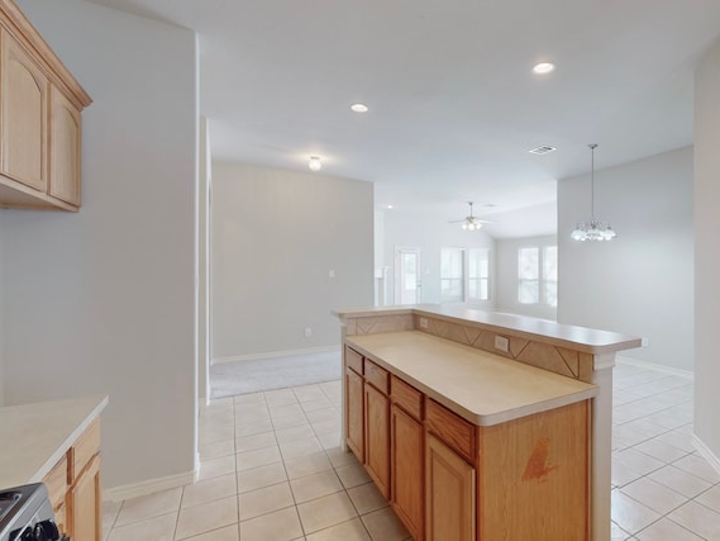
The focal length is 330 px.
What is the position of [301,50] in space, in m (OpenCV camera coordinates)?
(-0.41, -1.57, 2.37)

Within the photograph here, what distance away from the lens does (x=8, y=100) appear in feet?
4.36

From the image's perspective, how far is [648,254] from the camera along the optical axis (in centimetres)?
460

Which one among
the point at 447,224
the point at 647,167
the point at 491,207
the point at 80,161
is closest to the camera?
the point at 80,161

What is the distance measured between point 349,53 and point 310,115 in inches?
42.2

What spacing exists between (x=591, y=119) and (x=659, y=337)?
3.25 meters

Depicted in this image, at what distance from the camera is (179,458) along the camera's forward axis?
7.17ft

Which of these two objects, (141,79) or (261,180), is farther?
(261,180)

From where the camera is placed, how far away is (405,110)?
3.23 metres

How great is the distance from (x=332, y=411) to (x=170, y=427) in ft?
5.09

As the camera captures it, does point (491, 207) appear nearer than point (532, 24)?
No

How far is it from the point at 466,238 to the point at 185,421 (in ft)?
30.9

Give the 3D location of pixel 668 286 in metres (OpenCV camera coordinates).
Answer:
(4.21, 0.22, 4.39)

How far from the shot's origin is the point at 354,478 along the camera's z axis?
7.34 ft

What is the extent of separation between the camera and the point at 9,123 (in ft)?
4.41

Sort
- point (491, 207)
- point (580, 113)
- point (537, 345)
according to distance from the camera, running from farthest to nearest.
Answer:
1. point (491, 207)
2. point (580, 113)
3. point (537, 345)

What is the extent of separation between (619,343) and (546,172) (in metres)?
4.74

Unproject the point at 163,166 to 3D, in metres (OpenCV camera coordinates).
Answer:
(-1.25, -0.66, 2.15)

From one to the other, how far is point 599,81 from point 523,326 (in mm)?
2270

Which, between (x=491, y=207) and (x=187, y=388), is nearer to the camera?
(x=187, y=388)

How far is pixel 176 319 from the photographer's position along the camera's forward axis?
2.18m

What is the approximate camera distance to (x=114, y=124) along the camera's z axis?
2043 millimetres

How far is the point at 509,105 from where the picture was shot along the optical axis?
308 centimetres
